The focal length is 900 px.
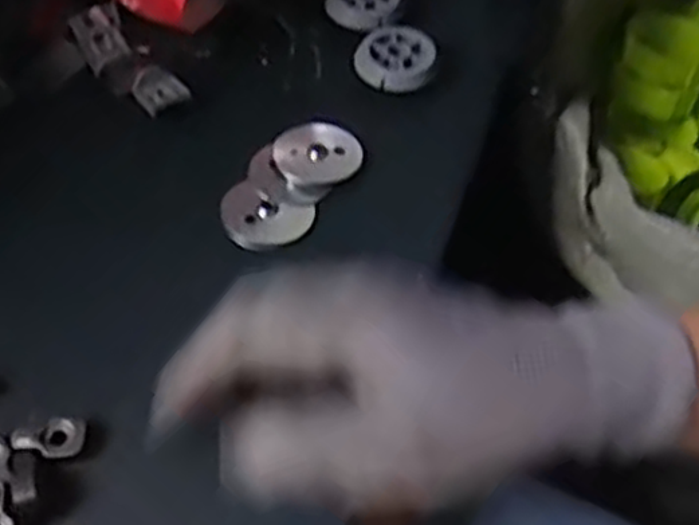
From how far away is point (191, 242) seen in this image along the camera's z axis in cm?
43.7

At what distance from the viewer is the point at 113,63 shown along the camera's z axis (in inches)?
19.67

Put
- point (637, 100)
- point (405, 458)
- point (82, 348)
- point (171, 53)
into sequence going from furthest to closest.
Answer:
1. point (637, 100)
2. point (171, 53)
3. point (82, 348)
4. point (405, 458)

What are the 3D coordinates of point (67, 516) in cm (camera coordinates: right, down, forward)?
(-11.1, 10.0, 35.5)

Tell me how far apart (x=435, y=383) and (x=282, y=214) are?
0.19 meters

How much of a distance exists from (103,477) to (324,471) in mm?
134

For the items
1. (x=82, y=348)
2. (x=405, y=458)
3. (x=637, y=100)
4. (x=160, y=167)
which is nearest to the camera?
(x=405, y=458)

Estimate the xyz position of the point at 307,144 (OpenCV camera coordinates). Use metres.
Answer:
(-0.022, -0.062, 0.469)

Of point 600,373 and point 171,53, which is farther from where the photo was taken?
point 171,53

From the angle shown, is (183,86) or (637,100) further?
(637,100)

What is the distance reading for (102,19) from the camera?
0.51m

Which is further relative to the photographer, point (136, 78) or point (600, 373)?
point (136, 78)

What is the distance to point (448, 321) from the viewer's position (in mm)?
283

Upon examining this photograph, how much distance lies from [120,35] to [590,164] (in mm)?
286

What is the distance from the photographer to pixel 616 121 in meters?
0.62

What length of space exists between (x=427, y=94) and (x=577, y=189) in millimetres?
121

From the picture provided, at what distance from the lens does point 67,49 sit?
19.63 inches

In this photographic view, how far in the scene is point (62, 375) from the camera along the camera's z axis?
1.285 ft

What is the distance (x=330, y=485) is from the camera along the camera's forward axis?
0.27 metres

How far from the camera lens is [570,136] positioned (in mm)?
549

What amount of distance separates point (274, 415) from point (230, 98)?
26.2 centimetres

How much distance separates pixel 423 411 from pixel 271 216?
19.5cm

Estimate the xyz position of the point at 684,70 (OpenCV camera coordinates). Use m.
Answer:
(0.234, -0.134, 0.634)
